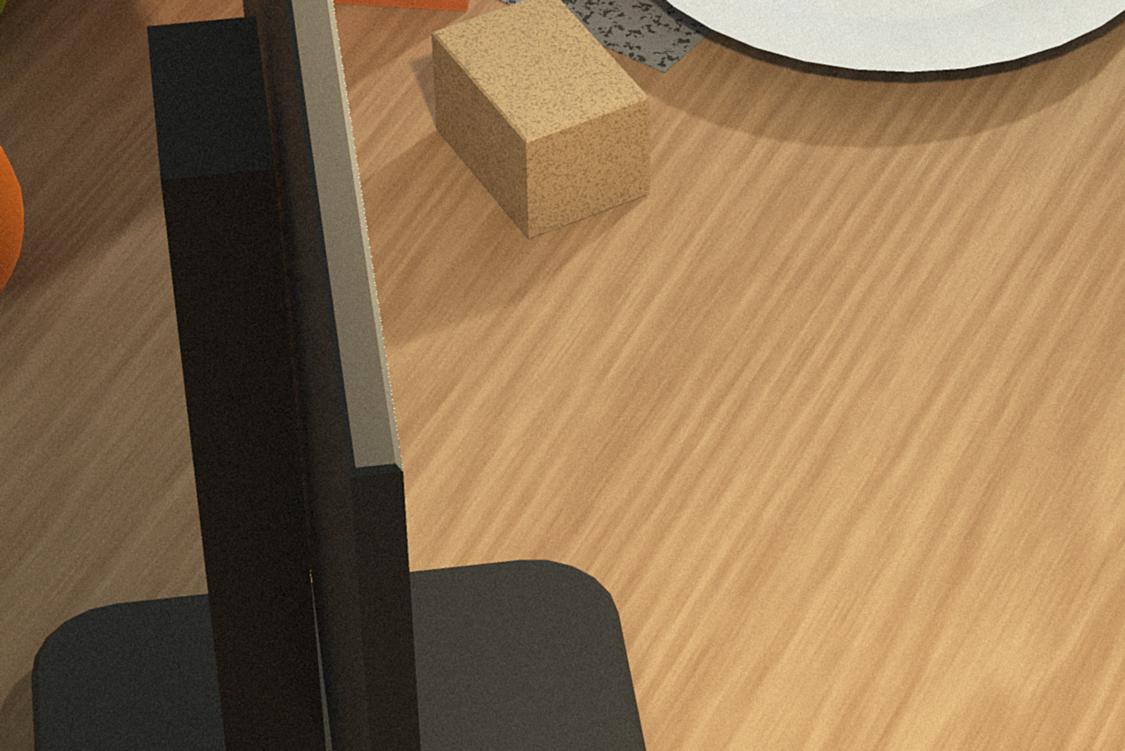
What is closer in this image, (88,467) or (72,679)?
(72,679)

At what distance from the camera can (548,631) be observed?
1.101 m

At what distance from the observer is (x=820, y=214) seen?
1250 mm

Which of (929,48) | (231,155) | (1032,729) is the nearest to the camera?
(231,155)

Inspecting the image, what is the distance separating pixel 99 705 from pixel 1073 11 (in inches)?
17.10

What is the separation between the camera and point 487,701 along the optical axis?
1082 mm

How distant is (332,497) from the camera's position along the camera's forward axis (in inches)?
27.06

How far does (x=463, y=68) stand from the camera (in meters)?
1.242

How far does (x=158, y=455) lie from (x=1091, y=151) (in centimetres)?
33.1

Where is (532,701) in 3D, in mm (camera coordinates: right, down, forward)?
(-9, 92, 1082)

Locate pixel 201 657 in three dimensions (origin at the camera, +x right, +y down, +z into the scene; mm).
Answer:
(-103, 81, 1096)

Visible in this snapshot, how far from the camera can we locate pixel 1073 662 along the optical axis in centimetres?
110.3

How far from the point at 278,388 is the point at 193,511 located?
0.281m

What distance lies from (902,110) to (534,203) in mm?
139

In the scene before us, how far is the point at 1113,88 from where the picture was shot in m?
1.295

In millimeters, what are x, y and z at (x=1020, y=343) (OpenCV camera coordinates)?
(144, -10, 1203)

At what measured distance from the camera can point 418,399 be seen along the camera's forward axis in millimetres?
1188

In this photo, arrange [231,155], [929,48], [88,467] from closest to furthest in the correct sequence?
[231,155]
[88,467]
[929,48]

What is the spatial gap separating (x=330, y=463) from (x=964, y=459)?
20.11 inches

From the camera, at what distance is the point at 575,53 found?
4.089 feet

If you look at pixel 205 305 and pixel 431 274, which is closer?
pixel 205 305

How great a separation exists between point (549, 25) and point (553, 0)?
1.3 centimetres
